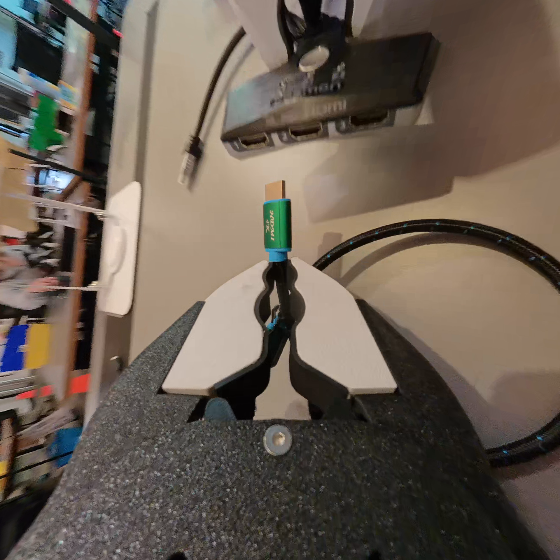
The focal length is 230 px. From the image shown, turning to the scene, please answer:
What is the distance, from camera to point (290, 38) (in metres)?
0.123

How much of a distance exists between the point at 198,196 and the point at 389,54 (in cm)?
23.6

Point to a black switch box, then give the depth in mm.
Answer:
(333, 100), 99 mm

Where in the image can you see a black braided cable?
(454, 225)

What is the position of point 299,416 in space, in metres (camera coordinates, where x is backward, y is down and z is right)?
(-0.172, 0.100, 0.015)

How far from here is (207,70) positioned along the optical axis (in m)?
0.293

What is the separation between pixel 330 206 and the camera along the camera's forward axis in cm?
17.1

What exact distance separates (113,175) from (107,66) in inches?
67.72

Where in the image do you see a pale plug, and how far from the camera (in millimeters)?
[189,160], 284 millimeters

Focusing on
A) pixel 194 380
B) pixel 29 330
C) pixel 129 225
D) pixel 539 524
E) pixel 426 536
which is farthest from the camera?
pixel 29 330

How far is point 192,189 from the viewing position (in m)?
0.292

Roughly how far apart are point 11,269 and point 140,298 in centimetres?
189.0

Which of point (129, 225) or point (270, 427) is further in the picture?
point (129, 225)

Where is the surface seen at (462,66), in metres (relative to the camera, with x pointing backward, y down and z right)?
(-0.128, -0.116, 0.099)

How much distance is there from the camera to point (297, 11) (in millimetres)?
196

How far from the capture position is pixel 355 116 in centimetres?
9.7

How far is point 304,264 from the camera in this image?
0.119 metres

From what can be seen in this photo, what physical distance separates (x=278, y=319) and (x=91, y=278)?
5.576ft

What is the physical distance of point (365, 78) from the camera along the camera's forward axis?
96 mm

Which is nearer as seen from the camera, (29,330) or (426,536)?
(426,536)
